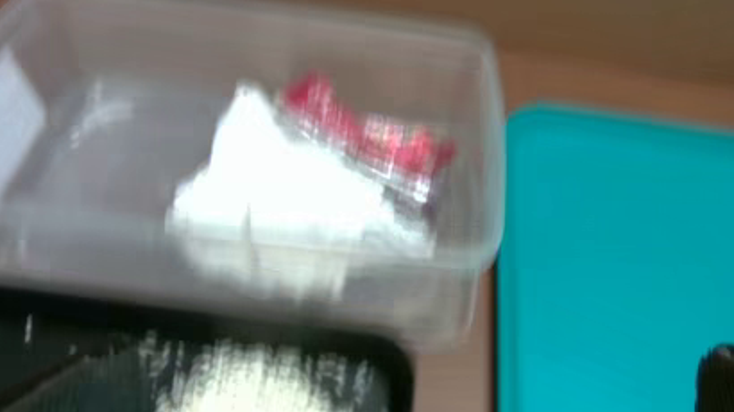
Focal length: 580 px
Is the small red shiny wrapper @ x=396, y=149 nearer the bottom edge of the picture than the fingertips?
No.
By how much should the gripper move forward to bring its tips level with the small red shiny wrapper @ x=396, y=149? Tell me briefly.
About 32 cm along the axis.
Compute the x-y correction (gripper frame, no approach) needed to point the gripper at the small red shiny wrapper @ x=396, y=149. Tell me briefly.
Shift 2 cm to the left and 11 cm down.
